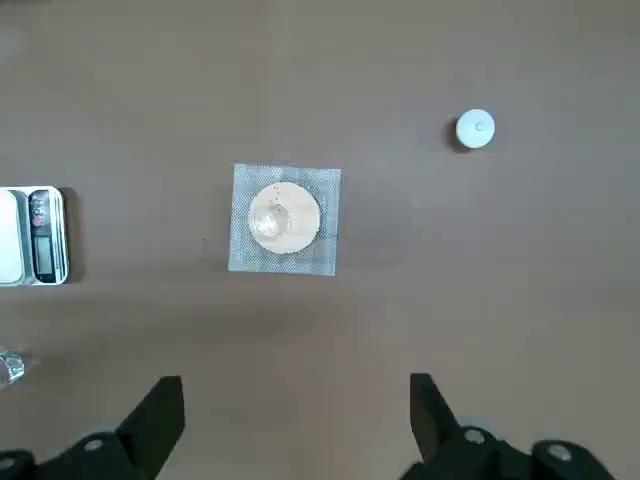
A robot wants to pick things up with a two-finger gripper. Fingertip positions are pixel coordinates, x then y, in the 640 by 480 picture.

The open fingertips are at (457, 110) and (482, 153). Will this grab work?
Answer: Yes

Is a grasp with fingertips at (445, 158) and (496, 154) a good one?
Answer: No

